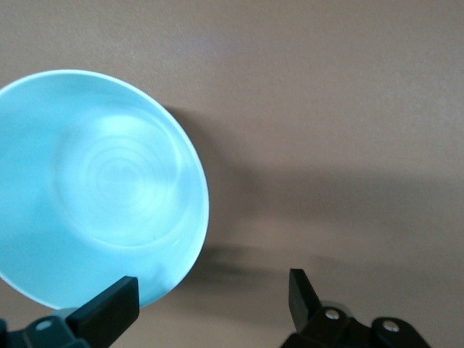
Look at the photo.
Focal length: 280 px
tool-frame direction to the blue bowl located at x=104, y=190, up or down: Up
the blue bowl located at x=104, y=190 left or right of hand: Left
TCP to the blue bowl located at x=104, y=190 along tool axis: 1.6 cm
